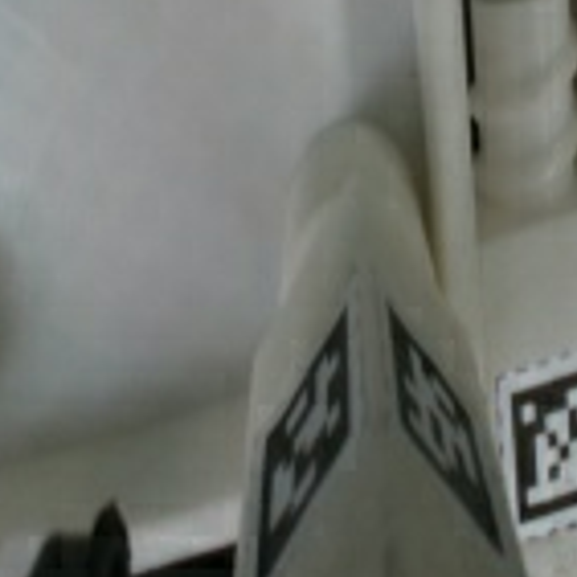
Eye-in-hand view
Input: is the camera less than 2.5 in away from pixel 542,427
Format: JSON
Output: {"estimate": false}
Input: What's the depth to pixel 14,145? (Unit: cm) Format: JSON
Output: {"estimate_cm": 16.2}
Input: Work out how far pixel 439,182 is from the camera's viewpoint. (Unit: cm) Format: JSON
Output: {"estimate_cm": 13.7}
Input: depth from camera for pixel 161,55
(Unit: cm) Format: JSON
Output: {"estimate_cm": 15.6}
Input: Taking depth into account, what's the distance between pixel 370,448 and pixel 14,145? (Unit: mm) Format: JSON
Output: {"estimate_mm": 112}
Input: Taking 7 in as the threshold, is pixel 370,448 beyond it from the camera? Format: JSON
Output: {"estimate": false}
